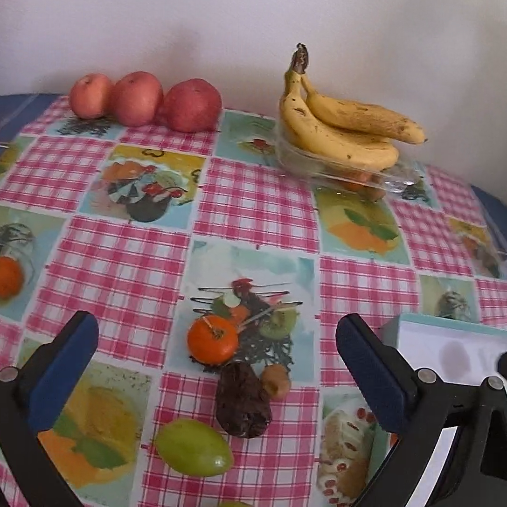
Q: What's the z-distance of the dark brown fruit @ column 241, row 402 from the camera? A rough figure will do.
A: 16 cm.
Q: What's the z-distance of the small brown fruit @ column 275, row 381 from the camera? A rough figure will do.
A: 18 cm.
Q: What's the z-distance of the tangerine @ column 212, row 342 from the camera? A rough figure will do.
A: 19 cm.
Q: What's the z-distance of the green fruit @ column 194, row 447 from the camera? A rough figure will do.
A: 14 cm.
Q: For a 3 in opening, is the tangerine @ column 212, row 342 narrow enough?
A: Yep.
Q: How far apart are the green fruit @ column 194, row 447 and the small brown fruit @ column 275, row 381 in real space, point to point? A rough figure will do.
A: 7 cm.
